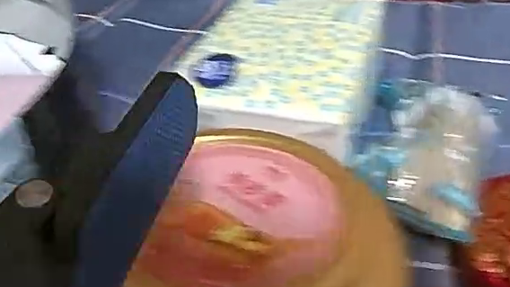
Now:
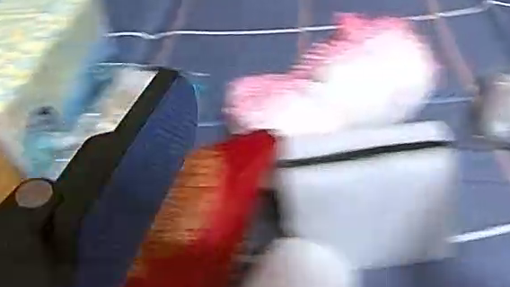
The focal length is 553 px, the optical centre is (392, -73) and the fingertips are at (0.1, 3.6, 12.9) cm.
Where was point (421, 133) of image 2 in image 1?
out of view
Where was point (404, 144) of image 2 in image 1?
out of view
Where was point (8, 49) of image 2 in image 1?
[322, 55]
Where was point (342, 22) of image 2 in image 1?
out of view
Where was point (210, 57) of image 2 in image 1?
[478, 82]
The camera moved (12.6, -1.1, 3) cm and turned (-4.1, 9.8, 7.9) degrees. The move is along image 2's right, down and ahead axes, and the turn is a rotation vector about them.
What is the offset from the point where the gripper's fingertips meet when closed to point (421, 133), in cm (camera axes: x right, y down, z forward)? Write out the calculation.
In image 1: out of view, so can't triangulate
Estimated depth ≈ 18.2 cm
Right of the camera ≈ 1.0 cm
Down from the camera ≈ 7.1 cm
Offset = (right, down, depth) − fingertips = (1.0, 7.1, 18.2) − (0.1, 3.6, 12.9) = (0.9, 3.5, 5.3) cm
If I closed now, would that point be between the fingertips? no
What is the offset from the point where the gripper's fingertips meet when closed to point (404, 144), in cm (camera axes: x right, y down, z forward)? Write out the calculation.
In image 1: out of view, so can't triangulate
Estimated depth ≈ 17.5 cm
Right of the camera ≈ 0.4 cm
Down from the camera ≈ 7.2 cm
Offset = (right, down, depth) − fingertips = (0.4, 7.2, 17.5) − (0.1, 3.6, 12.9) = (0.3, 3.6, 4.6) cm
If I closed now, would that point be between the fingertips? no
